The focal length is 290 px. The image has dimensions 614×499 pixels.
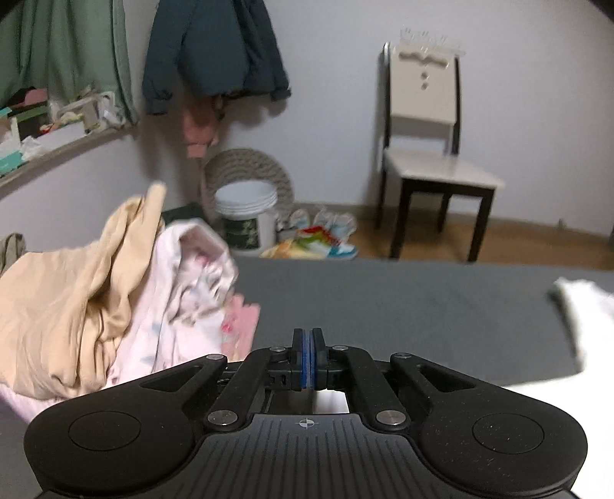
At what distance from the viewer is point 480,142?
1129 mm

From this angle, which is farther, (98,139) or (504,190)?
(504,190)

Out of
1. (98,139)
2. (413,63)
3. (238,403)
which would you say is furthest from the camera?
(413,63)

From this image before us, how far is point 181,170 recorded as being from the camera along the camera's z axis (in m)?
1.240

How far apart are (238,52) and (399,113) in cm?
69.8

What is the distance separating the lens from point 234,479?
46 mm

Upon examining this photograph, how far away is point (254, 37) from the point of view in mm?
837

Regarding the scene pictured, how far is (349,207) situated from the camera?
1417mm

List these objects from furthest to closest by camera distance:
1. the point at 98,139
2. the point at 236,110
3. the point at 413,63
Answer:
1. the point at 236,110
2. the point at 413,63
3. the point at 98,139

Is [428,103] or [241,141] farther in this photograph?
[241,141]

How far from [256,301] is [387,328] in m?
0.130

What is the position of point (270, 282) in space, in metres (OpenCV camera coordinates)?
(-0.035, 0.014, 0.311)

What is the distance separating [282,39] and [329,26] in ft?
0.710

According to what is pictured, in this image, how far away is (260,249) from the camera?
45.81 inches

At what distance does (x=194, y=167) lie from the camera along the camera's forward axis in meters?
1.261

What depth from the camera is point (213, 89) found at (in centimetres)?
81.5

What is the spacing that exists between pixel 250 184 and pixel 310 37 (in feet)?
2.372

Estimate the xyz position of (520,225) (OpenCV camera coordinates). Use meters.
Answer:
(1.282, -0.256, 1.338)

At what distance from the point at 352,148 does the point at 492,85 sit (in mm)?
807

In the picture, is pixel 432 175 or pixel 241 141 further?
pixel 241 141

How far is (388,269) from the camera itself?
0.326 m

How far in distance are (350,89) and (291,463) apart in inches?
52.98

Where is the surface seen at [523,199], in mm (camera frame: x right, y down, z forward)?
(1246, -395, 1249)
